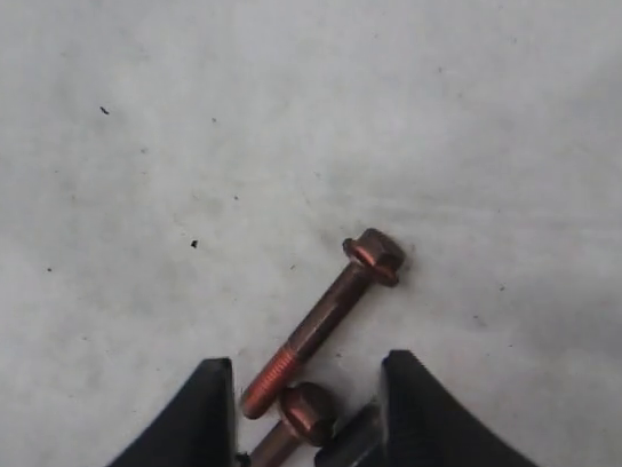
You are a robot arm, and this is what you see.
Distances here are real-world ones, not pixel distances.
Please estimate how far pixel [462, 188] lies from pixel [15, 94]. Answer in a sentence.
=> I get 15.6 cm.
Determine whether pixel [226, 47] is positioned at a distance of less than 30 cm from the camera. True or false?
=> True
Not the pixel distance, the real one: how far is pixel [541, 362] from pixel [429, 466]? Answer in a sentence.
=> That's roughly 9.7 cm.
Tell me the distance from the viewpoint to pixel [429, 466]. Tell me briefly.
=> About 8.1 cm from the camera.
What's the straight distance from pixel [226, 47] over to pixel [199, 131]? Answer in a sentence.
=> I'd say 2.8 cm.
Does pixel [462, 188] appear closer to the camera than pixel [15, 94] in this picture? True or false?
=> True
